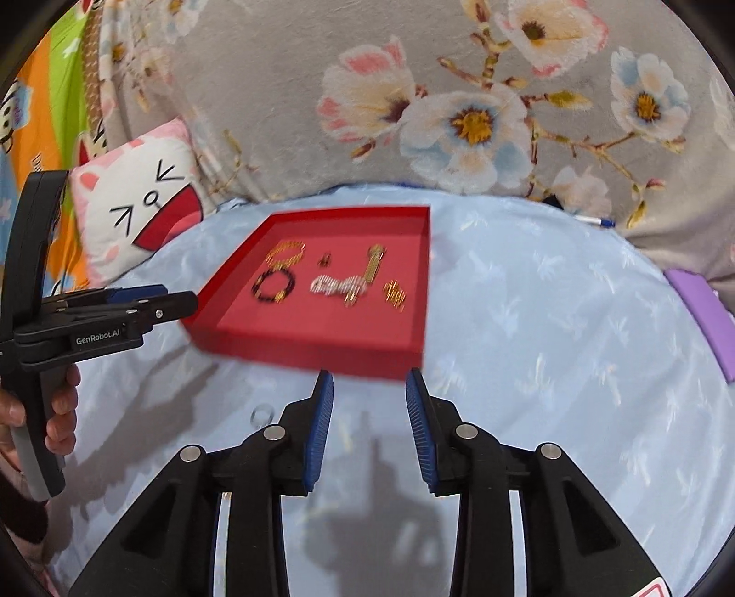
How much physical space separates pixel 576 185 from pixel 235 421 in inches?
22.56

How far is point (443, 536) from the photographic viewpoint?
5.26 inches

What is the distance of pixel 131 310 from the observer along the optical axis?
116 mm

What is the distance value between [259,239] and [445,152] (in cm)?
32.8

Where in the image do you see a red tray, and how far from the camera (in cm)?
(322, 352), 21.8 cm

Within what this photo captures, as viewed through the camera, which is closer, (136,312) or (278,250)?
(136,312)

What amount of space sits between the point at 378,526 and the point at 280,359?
0.523ft

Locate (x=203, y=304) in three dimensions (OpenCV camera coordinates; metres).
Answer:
(-0.185, -0.004, 0.280)

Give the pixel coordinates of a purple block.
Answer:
(703,317)

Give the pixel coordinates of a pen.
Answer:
(595, 222)

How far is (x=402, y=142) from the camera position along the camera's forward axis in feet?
1.378

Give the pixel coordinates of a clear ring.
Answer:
(262, 416)

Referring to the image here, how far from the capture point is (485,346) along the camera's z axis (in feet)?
0.810

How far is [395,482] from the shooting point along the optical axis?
168mm

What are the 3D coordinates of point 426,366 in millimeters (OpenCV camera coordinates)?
(49, 50, 239)

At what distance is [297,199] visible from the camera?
0.550m

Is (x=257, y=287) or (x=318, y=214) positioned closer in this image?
(x=257, y=287)

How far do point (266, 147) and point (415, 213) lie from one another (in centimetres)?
35.5

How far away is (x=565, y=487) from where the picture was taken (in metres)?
0.051

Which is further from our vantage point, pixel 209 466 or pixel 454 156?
pixel 454 156

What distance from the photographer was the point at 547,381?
208mm
